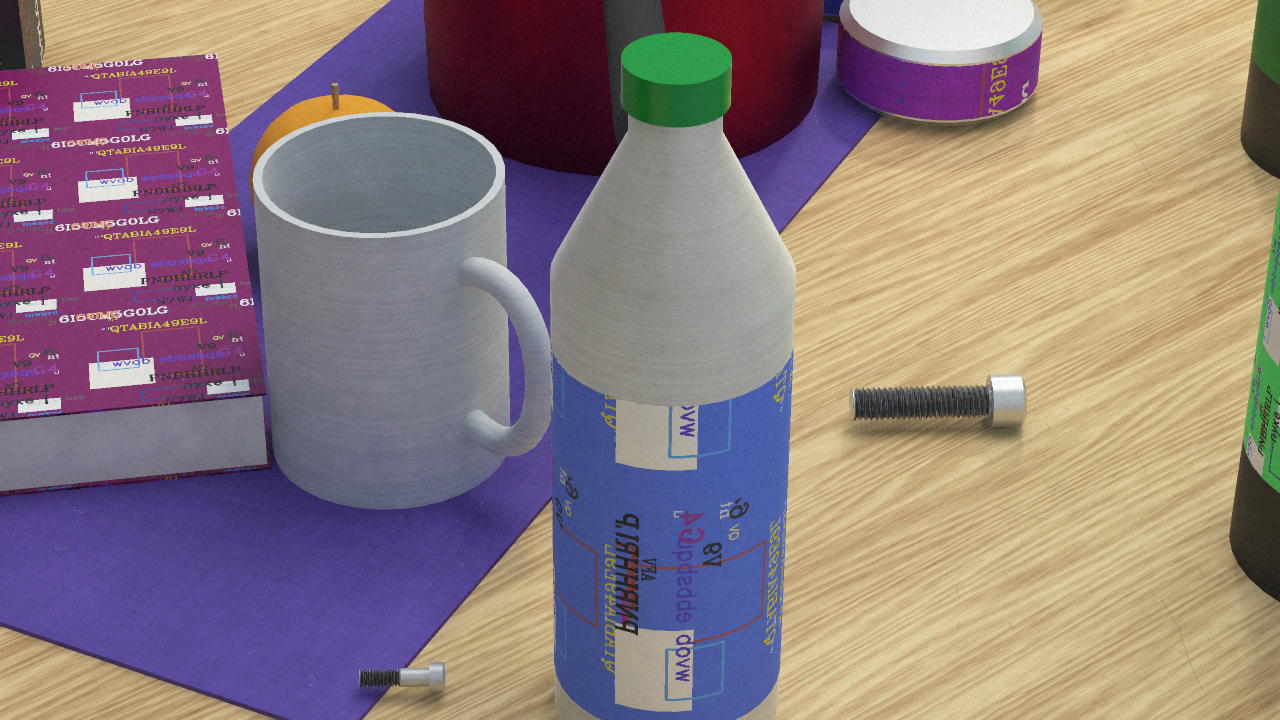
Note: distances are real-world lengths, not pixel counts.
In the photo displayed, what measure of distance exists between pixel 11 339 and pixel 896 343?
319 mm

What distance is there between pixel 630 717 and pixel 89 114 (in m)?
0.405

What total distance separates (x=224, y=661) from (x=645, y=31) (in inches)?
10.89

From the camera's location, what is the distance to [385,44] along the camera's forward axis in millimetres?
1279

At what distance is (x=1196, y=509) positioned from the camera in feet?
3.296

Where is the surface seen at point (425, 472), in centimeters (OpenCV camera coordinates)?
(-7.2, 3.8, 99.3)

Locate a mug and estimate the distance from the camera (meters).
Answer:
[392, 311], 0.955 meters

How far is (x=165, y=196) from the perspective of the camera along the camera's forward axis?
1.108m

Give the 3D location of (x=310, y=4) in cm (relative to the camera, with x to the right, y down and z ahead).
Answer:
(-14.6, -15.8, 131.5)

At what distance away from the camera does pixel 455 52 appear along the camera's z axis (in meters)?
1.193

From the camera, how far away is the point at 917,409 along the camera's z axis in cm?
103.7

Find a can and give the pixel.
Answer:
[939, 57]

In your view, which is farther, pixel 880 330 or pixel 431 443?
pixel 880 330

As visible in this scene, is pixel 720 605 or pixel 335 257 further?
pixel 335 257

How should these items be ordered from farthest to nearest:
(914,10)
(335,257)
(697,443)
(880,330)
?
(914,10)
(880,330)
(335,257)
(697,443)

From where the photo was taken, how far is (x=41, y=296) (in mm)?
1049

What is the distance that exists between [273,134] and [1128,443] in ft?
1.096

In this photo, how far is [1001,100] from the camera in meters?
1.219

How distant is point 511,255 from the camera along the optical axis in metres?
1.135
